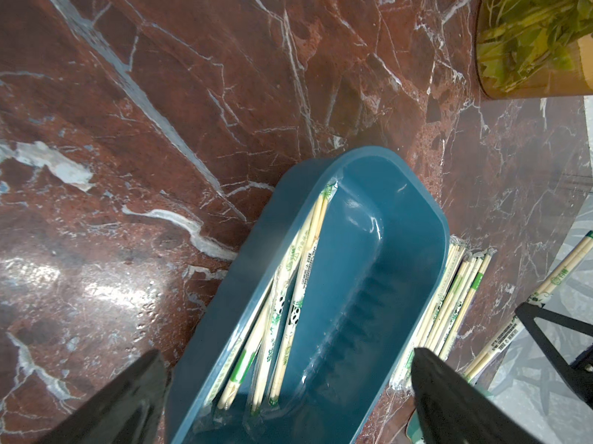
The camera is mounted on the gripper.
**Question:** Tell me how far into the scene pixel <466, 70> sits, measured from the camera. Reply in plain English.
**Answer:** From the viewpoint of this photo, pixel <466, 70> is 27.2 centimeters away.

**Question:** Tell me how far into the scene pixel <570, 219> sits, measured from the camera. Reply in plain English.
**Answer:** From the viewpoint of this photo, pixel <570, 219> is 61.8 centimeters away.

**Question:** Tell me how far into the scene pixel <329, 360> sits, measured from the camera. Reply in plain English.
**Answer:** From the viewpoint of this photo, pixel <329, 360> is 25.1 centimeters away.

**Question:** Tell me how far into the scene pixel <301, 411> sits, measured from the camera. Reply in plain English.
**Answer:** From the viewpoint of this photo, pixel <301, 411> is 24.2 centimeters away.

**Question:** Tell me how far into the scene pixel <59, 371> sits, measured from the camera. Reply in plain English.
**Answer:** From the viewpoint of this photo, pixel <59, 371> is 14.4 centimeters away.

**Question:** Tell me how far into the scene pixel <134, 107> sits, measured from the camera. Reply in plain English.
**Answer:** From the viewpoint of this photo, pixel <134, 107> is 13.3 centimeters away.

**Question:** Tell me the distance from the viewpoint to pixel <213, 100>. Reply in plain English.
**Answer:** Pixel <213, 100> sits 15.2 centimeters from the camera.

